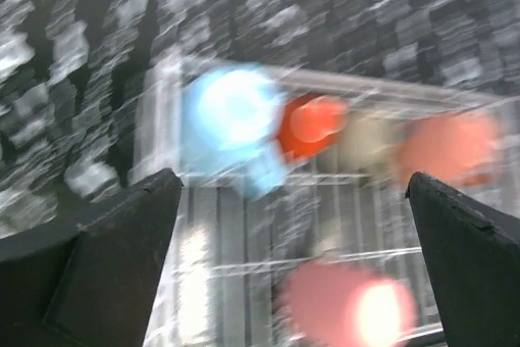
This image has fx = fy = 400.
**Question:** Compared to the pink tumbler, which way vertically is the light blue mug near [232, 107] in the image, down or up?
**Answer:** up

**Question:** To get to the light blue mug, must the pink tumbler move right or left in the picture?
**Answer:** left

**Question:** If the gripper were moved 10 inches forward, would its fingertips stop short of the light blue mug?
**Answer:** nope

